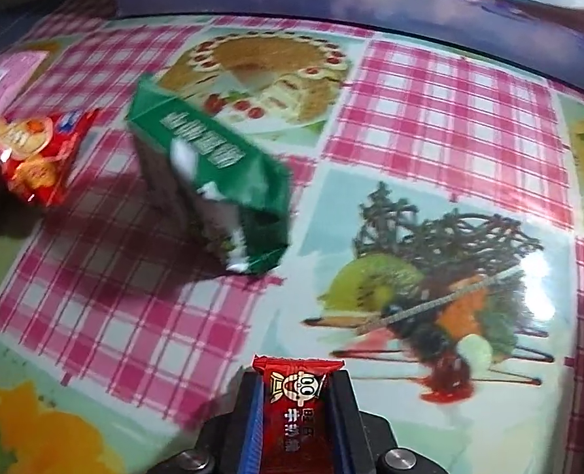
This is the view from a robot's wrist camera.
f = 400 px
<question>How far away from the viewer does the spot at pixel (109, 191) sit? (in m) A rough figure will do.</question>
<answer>0.18 metres.</answer>
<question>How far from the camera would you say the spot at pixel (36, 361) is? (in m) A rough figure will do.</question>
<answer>0.13 metres.</answer>
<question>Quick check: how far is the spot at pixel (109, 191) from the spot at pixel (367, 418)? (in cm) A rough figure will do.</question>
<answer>16 centimetres.</answer>
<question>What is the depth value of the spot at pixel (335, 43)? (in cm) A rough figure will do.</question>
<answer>24 centimetres.</answer>
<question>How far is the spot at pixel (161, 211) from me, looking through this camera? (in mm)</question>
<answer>172 millimetres.</answer>
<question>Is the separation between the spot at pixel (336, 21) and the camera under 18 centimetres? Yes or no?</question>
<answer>No.</answer>
